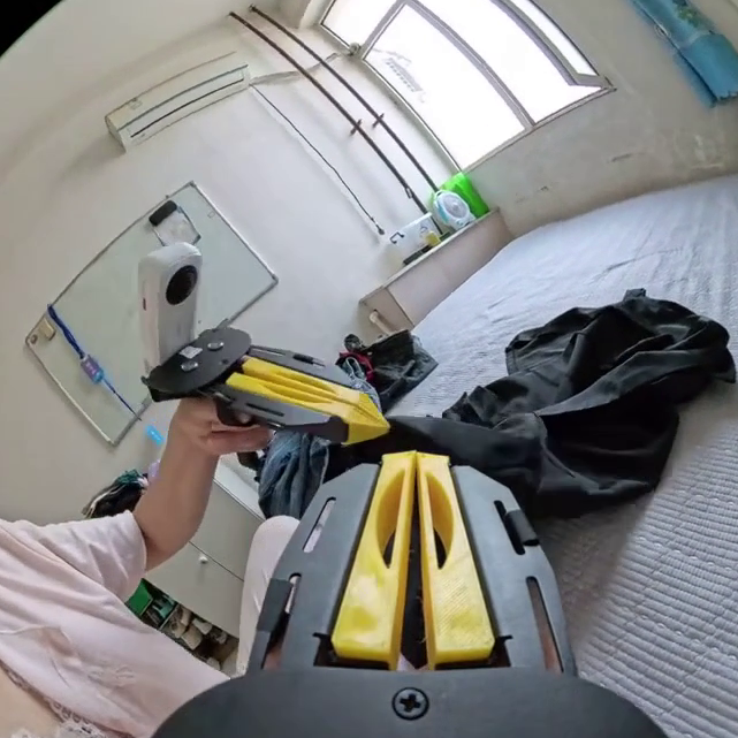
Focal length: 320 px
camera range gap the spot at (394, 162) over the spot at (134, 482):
3.4 feet
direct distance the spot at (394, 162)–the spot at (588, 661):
9.9 feet
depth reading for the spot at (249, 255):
6.7 feet
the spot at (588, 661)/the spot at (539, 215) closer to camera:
the spot at (588, 661)
